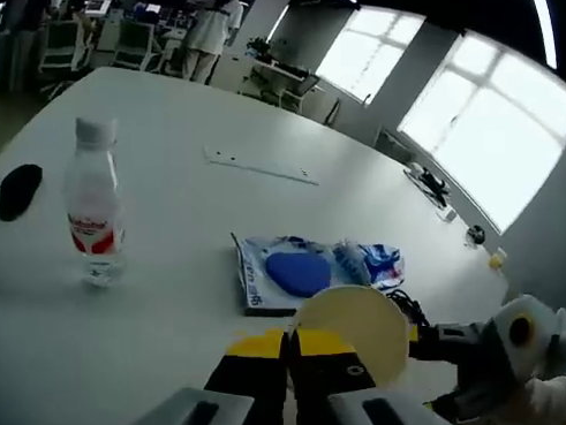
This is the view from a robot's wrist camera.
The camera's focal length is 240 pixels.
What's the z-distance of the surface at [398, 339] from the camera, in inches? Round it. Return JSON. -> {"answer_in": 4}
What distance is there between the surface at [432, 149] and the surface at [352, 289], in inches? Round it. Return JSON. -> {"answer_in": 112}
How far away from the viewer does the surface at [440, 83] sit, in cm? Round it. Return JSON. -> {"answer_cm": 217}
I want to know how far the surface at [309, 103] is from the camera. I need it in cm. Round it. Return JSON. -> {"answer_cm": 334}
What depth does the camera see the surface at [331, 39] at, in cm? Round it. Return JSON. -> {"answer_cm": 383}
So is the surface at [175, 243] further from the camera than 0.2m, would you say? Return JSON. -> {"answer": true}
